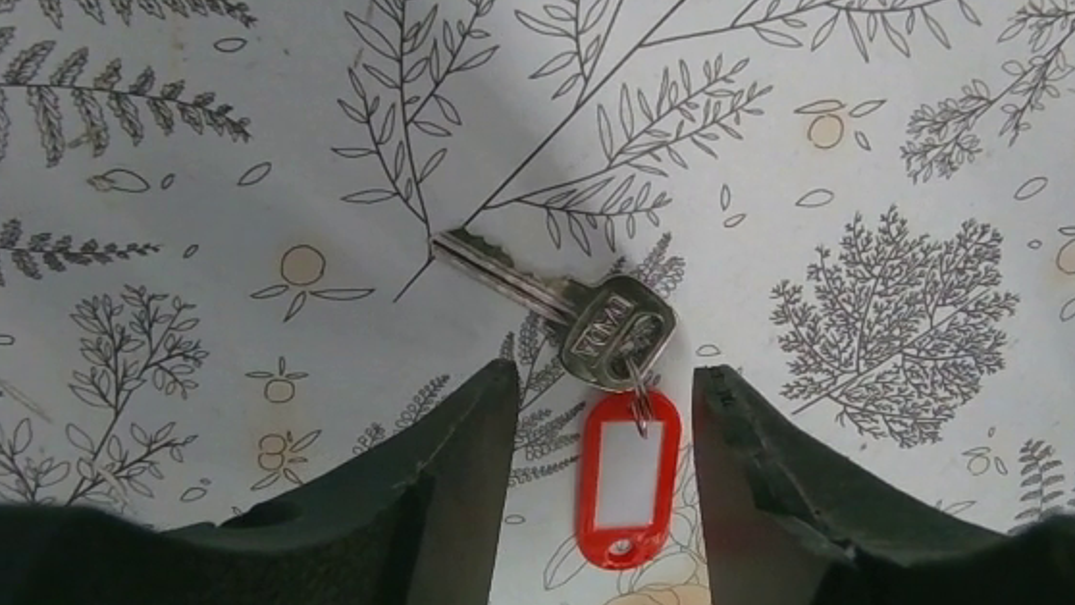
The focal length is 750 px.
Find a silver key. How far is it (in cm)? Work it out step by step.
Pixel: (617, 324)
Edges: (462, 229), (653, 360)
Apparent size = sqrt((653 - 462)^2 + (360 - 229)^2) = 232 px
True size ≈ 4.9 cm
Distance = focal length * true size / apparent size = 750 * 4.9 / 232 = 15.8 cm
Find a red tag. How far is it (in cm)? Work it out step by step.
Pixel: (625, 534)
Edges: (580, 474), (674, 485)
Apparent size = sqrt((674 - 580)^2 + (485 - 474)^2) = 95 px
True size ≈ 2.2 cm
Distance = focal length * true size / apparent size = 750 * 2.2 / 95 = 17.4 cm
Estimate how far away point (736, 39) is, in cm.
14.4
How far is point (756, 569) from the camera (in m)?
0.09
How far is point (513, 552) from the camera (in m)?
0.17
